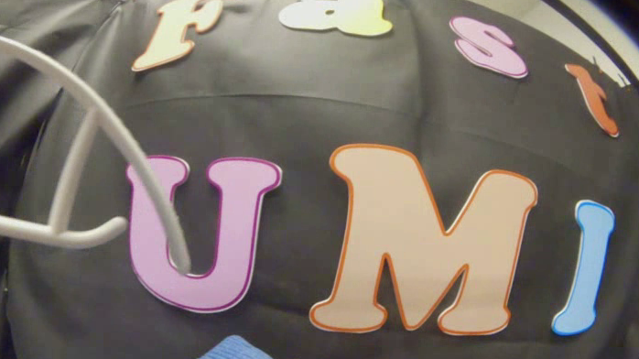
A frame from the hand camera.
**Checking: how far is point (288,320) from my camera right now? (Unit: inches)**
about 14.8 in

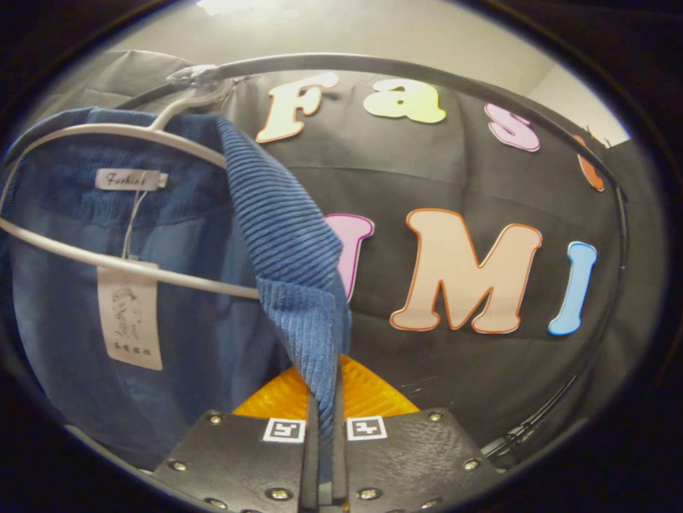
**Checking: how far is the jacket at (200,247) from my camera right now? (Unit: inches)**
about 4.8 in

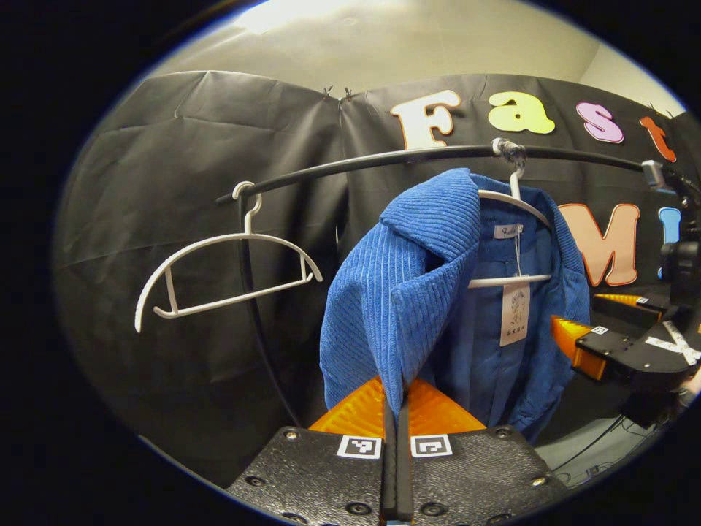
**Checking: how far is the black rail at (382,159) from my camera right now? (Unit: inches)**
about 9.7 in

